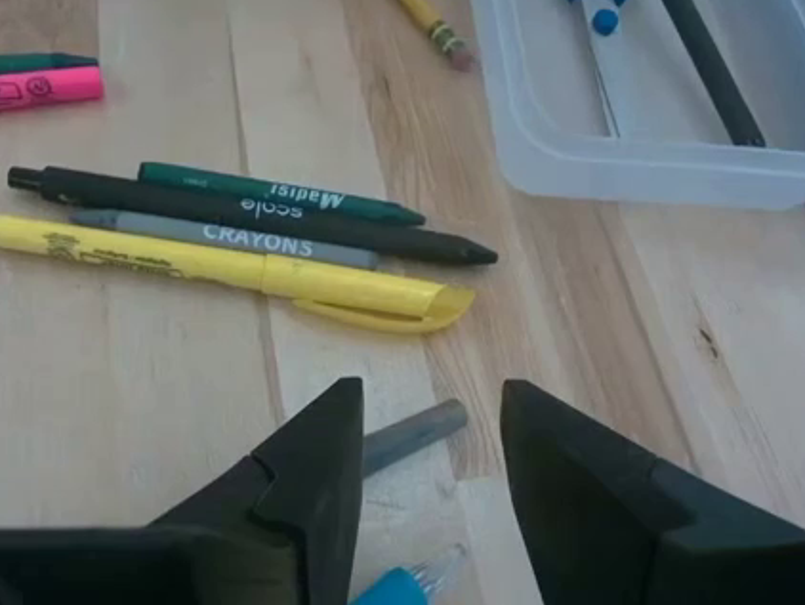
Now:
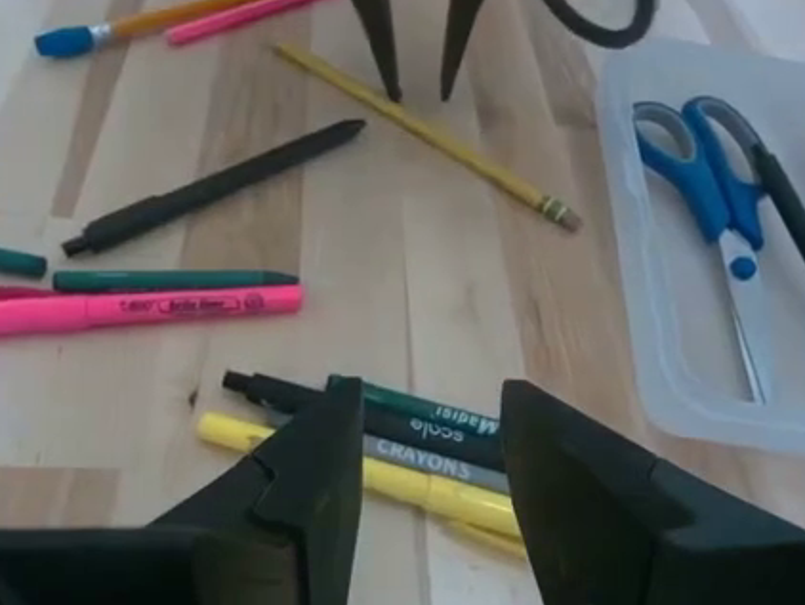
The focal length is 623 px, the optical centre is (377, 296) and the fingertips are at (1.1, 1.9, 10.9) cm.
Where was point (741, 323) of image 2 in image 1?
[601, 77]
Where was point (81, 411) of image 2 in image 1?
out of view
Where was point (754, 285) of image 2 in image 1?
[615, 39]
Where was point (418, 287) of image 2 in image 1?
[246, 63]
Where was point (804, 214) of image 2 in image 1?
out of view
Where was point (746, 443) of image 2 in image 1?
[605, 197]
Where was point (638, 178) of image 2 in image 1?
out of view
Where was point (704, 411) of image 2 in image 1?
[558, 154]
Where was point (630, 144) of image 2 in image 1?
out of view
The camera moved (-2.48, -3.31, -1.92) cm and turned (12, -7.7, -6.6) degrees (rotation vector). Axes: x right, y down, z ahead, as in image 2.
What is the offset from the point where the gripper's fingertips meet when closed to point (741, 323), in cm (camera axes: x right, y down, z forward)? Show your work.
Match in image 1: (601, 77)
Lens distortion: small
Corrected for the turn = (601, 77) rotated by (-12, 7.7, 6.6) degrees = (705, 238)
Disparity in y = 238 - 323 = -85 px
Pixels from centre = 238 - 296 = -58 px
Depth = (focal length × move down - pixels from centre × move ahead) / disparity = (623 × (-3.31) - (-58) × (-1.92)) / (-85) = (-2062.13 - 111.36) / (-85) = -2173.49 / (-85) = 25.6 cm
Right of the camera = (x - centre x) × depth / focal length = (741 - 377) × 25.6 / 623 = 15.0 cm
Down from the camera = (y - centre y) × depth / focal length = (323 - 296) × 25.6 / 623 = 1.1 cm
From the fingertips = (right, down, depth) - fingertips = (15.0, 1.1, 25.6) - (1.1, 1.9, 10.9) = (13.9, -0.8, 14.7) cm
Between the fingers? no
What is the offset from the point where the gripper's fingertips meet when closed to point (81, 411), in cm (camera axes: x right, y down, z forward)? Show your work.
Match in image 1: out of view, so can't triangulate
Depth by eye ≈ 20.0 cm
Right of the camera = (x - centre x) × depth / focal length = (81 - 377) × 20.0 / 623 = -9.5 cm
Down from the camera = (y - centre y) × depth / focal length = (411 - 296) × 20.0 / 623 = 3.7 cm
From the fingertips = (right, down, depth) - fingertips = (-9.5, 3.7, 20.0) - (1.1, 1.9, 10.9) = (-10.6, 1.8, 9.1) cm
Between the fingers? no
